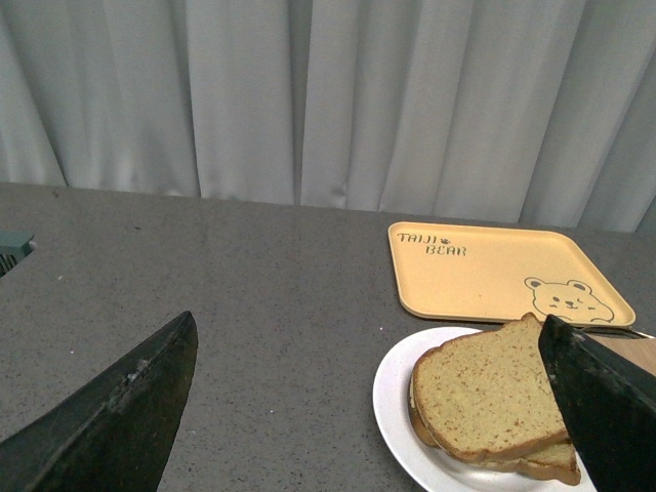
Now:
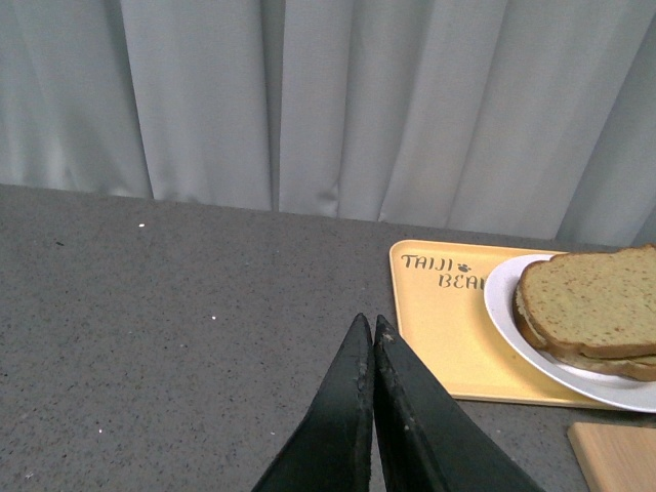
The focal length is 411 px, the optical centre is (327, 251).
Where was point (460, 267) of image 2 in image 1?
[442, 240]
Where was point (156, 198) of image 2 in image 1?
[203, 197]
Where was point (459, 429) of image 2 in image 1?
on the gripper
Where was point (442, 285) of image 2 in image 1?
[428, 252]
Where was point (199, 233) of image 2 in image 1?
[241, 220]
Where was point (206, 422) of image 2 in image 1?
[265, 332]
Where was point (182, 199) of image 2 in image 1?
[224, 197]
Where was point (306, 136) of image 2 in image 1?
[323, 145]
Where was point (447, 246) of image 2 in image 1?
[432, 226]
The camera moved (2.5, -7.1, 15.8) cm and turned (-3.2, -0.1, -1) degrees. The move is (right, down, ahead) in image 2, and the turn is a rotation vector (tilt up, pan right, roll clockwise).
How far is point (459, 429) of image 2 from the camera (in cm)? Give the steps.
Match in image 1: it moves with the camera, so can't triangulate
Depth ≈ 6.3 cm
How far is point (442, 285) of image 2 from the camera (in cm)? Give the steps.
Match in image 1: (428, 252)
Lens distortion: small
Corrected for the turn = (428, 252) rotated by (3.2, 0.1, 1) degrees = (429, 231)
Parallax in y = 231 - 285 = -54 px
Pixels from centre = 231 - 251 = -20 px
Depth = (focal length × move down - pixels from centre × move ahead) / parallax = (411 × (-7.1) - (-20) × 15.8) / (-54) = (-2918.1 - (-316)) / (-54) = -2602.1 / (-54) = 48.2 cm
